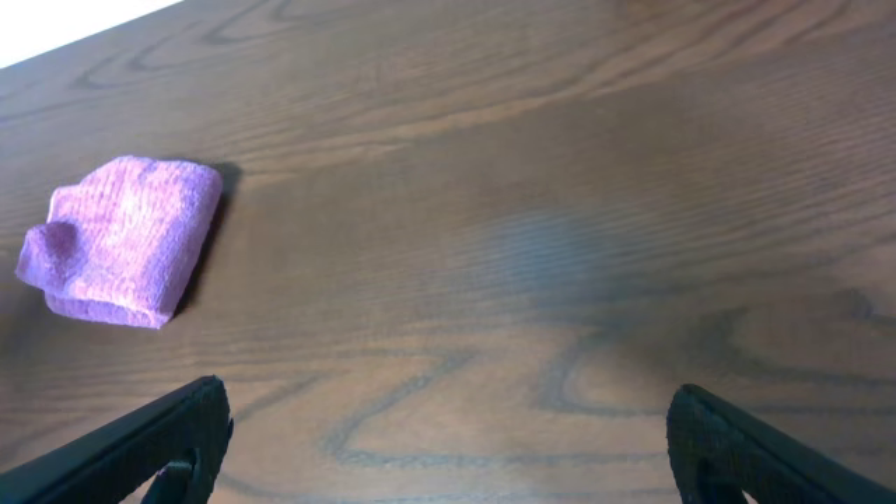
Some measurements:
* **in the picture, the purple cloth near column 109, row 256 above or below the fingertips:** above
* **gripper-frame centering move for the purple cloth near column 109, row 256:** left by 10.9in, then down by 3.4in
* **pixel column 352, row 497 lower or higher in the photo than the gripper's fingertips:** lower
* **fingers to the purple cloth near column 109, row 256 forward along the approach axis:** 10.3in
